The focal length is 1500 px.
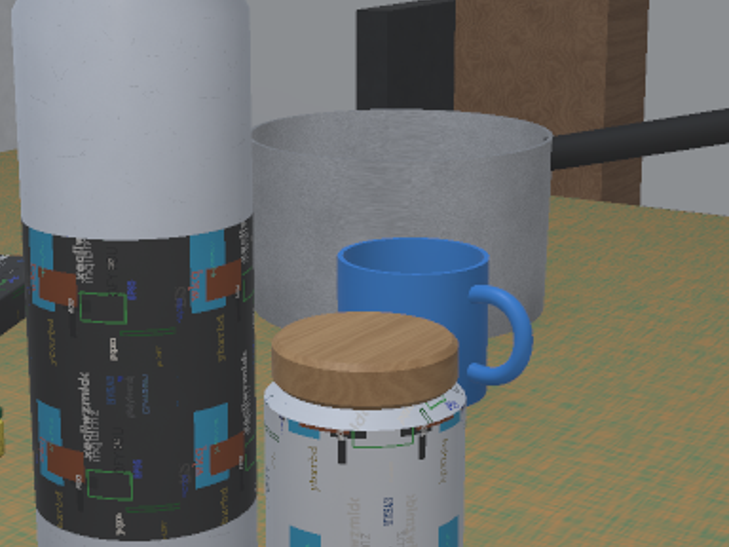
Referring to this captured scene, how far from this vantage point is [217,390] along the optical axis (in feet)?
1.830

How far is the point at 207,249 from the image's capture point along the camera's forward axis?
54.2 centimetres

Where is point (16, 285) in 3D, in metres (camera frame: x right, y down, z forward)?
(-0.224, 0.008, 0.958)

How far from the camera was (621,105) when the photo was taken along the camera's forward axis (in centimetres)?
284.0

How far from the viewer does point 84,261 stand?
1.748ft

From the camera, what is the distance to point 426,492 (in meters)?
0.476

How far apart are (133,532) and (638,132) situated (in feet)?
1.664

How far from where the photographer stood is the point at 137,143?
1.707ft

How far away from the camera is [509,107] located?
286.7 centimetres

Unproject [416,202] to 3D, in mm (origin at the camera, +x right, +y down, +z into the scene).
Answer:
(31, -42, 894)

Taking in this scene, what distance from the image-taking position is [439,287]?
0.789 meters

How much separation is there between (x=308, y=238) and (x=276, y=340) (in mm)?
433

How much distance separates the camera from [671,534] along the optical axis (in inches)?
26.14

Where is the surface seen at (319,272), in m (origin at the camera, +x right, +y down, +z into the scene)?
(-0.027, -0.001, 0.920)
